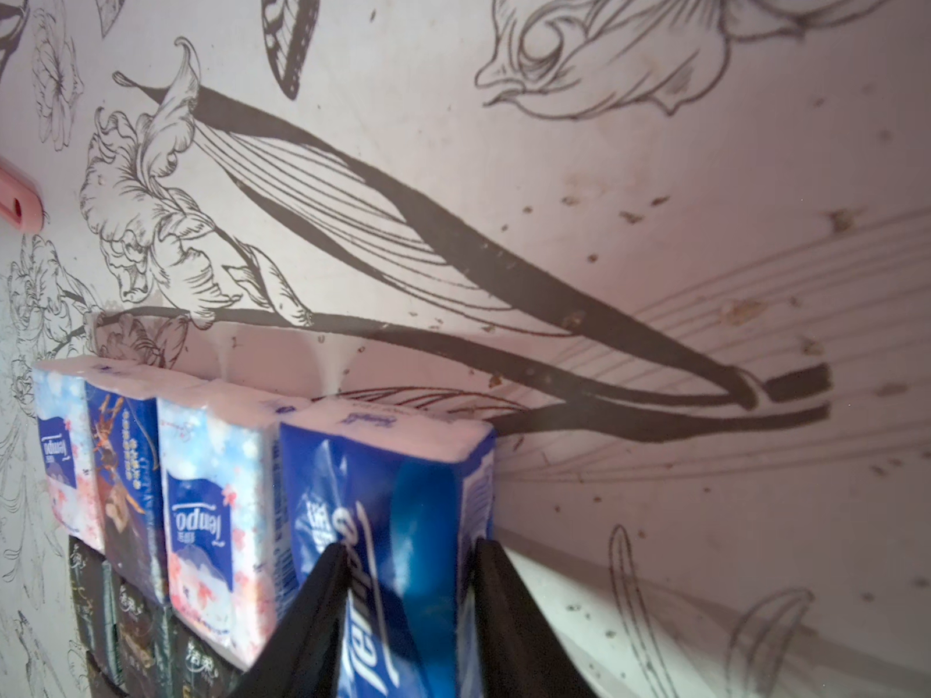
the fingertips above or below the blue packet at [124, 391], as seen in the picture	below
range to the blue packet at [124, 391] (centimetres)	14.0
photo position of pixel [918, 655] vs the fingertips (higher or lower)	lower
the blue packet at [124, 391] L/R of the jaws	left
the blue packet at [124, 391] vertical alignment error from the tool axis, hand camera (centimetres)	up by 1.0
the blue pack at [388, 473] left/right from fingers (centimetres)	left by 0.5
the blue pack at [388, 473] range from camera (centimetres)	8.0
